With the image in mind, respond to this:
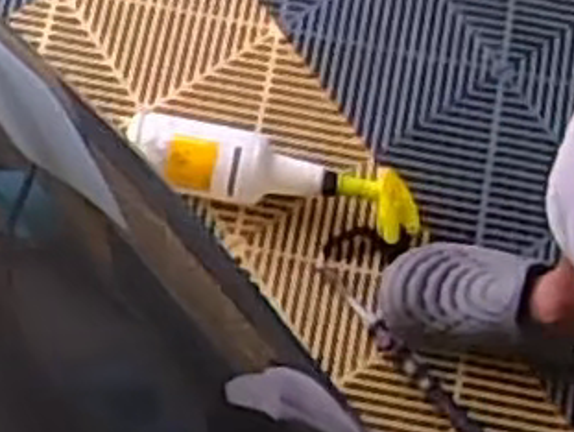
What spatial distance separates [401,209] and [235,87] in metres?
0.251

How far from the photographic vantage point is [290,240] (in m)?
1.421

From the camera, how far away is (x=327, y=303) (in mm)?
1405

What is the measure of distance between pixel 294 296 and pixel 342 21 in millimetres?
349

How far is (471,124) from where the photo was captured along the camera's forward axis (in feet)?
4.870

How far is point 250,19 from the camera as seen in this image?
1.491 metres

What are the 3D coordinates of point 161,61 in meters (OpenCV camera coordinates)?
(-0.150, -0.184, 1.456)

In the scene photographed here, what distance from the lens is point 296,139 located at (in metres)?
1.460

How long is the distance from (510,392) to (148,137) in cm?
49.3

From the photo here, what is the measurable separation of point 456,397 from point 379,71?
0.402m

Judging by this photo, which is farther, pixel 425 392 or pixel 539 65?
pixel 539 65

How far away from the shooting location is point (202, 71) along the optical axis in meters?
1.464

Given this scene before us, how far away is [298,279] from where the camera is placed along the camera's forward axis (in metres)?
1.414

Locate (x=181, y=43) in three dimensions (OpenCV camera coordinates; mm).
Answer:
(-127, -207, 1465)

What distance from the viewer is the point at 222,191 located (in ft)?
4.488

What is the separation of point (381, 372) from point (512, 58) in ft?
1.388

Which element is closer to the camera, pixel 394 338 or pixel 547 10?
pixel 394 338

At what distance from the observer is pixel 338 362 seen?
1.386 m

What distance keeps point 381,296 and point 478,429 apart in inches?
7.00

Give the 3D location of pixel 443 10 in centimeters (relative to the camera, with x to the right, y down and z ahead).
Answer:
(19.6, -25.6, 152.0)

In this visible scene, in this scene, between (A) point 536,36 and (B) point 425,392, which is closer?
(B) point 425,392
